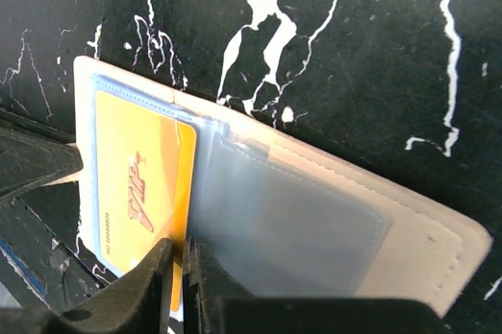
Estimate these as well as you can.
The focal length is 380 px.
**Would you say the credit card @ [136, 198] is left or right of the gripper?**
Left

